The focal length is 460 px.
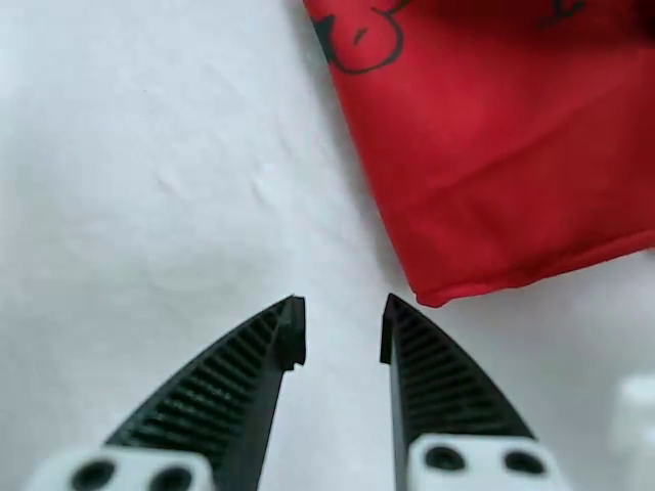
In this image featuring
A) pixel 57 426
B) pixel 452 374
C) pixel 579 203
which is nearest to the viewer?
pixel 452 374

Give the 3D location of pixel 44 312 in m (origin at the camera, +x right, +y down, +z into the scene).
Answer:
(-0.120, 0.028, 0.197)

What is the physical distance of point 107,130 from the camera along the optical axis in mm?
194

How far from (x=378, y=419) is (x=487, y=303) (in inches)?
2.50

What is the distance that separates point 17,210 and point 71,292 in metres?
0.042

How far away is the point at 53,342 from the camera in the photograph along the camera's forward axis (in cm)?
19.6

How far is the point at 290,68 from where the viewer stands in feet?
0.614

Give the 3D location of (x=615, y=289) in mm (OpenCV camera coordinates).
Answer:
(110, 17, 178)

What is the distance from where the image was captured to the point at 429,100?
0.168 metres

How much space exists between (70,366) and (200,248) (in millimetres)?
75

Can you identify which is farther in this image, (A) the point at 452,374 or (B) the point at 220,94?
(B) the point at 220,94

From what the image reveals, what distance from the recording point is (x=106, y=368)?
0.194 metres

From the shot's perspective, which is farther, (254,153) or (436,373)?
(254,153)

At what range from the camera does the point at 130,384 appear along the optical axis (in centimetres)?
19.4

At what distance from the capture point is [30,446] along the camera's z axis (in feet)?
0.648

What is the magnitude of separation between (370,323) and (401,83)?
0.092 m

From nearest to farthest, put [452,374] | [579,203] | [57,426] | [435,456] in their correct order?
1. [435,456]
2. [452,374]
3. [579,203]
4. [57,426]

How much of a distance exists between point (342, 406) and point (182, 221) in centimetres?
10.0

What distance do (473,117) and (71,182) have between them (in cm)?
16.4

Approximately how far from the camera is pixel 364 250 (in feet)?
0.607

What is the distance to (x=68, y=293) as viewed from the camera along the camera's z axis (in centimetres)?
19.6

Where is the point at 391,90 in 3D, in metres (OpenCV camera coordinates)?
(0.023, -0.056, 0.168)
